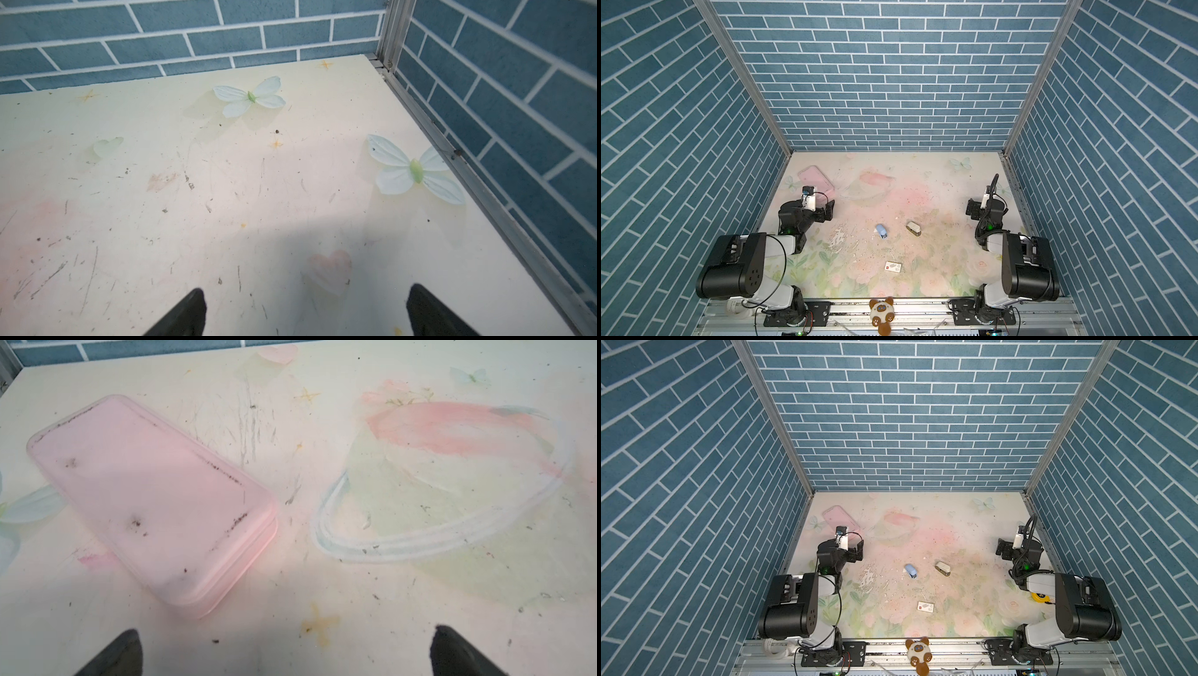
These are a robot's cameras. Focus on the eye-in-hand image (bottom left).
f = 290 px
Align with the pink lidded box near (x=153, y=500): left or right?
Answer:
Left for the pink lidded box near (x=153, y=500).
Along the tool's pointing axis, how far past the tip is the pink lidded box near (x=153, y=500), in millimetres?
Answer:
About 107 mm, forward only.
